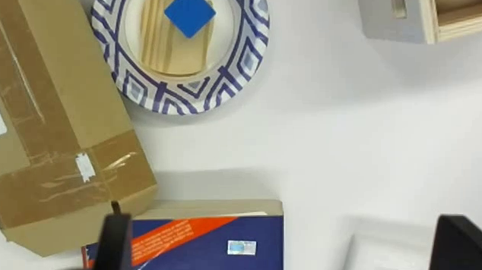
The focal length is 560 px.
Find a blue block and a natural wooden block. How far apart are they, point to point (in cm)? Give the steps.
Blue block: pixel (189, 12), depth ≈ 49.1 cm
Natural wooden block: pixel (172, 54), depth ≈ 50.5 cm
Difference across the image ≈ 3.7 cm
Depth difference = 50.5 - 49.1 = 1.4 cm
Distance = √(difference across the image² + depth difference²) = √(3.7² + 1.4²) = 4.0 cm
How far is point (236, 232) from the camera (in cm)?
50.4
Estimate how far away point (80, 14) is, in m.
0.448
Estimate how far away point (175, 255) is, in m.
0.512
